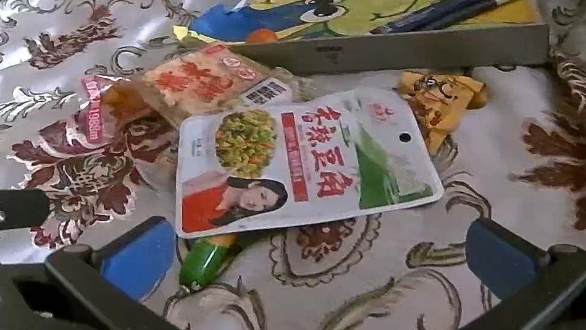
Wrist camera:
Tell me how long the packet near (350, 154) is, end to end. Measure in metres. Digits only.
0.158
